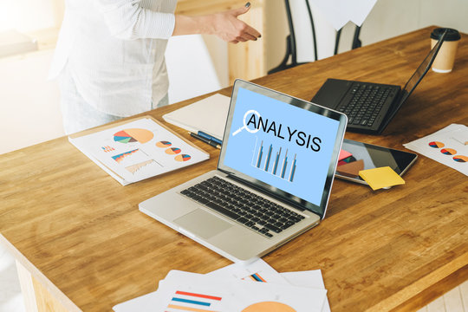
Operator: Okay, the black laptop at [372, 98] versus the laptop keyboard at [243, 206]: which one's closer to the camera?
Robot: the laptop keyboard
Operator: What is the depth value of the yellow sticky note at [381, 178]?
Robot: 5.6 feet
